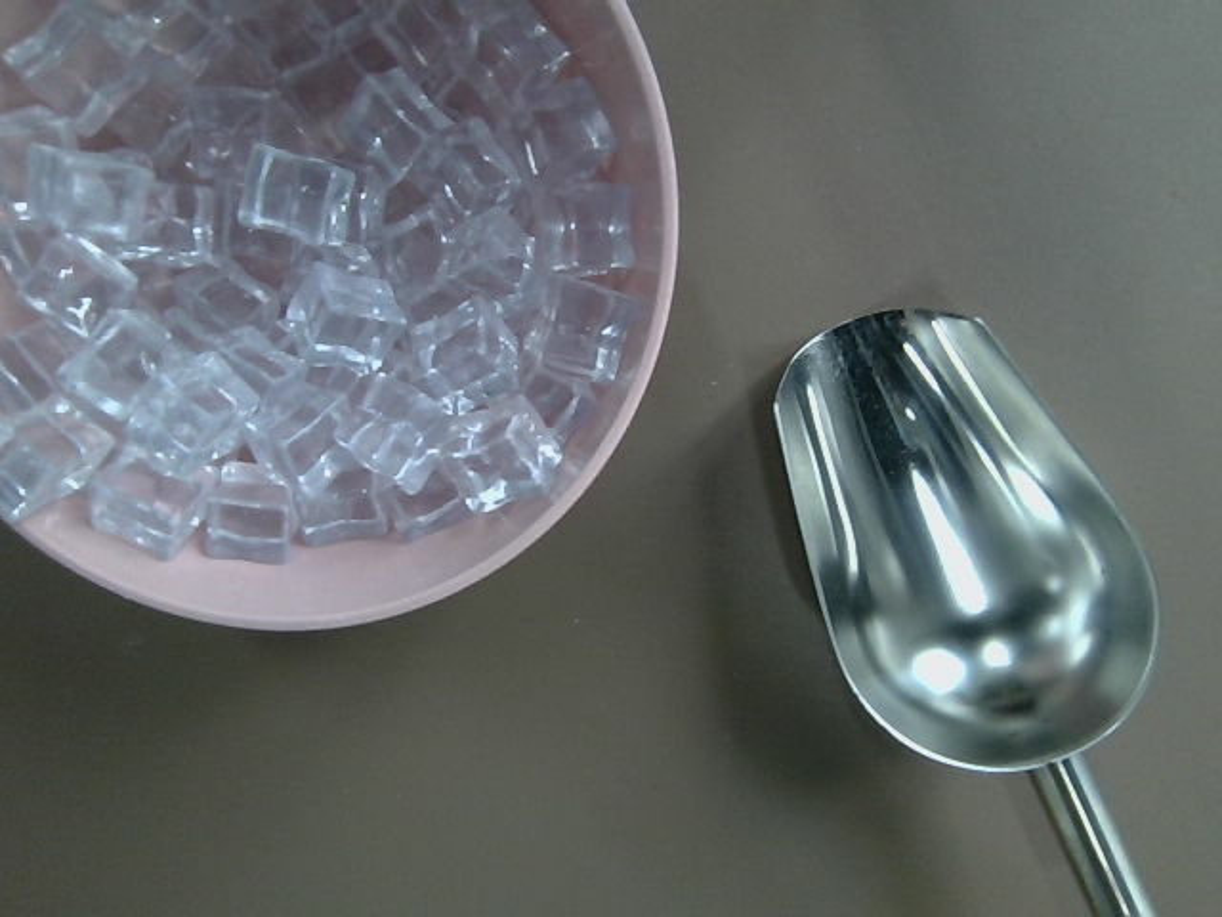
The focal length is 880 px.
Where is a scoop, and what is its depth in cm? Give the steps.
Position in the image: (982, 572)
Edge pixels: (903, 312), (1059, 834)
Size in pixels = √((1059 - 903)² + (834 - 312)²) = 545 px
True size ≈ 17.5 cm
Depth = focal length · true size / size in pixels = 880 · 17.5 / 545 = 28.3 cm
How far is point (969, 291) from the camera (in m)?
0.30
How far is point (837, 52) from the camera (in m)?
0.28
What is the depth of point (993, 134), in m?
0.29
